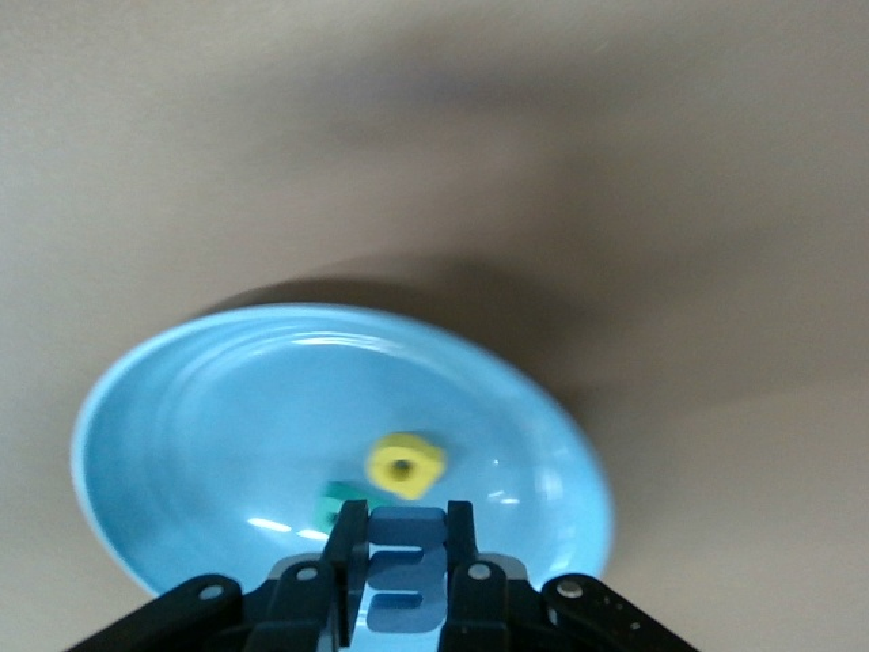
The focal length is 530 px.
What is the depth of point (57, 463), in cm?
22.5
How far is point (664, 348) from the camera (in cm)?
17.5
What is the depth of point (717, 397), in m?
0.183
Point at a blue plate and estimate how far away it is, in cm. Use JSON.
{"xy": [212, 438], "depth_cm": 20.3}
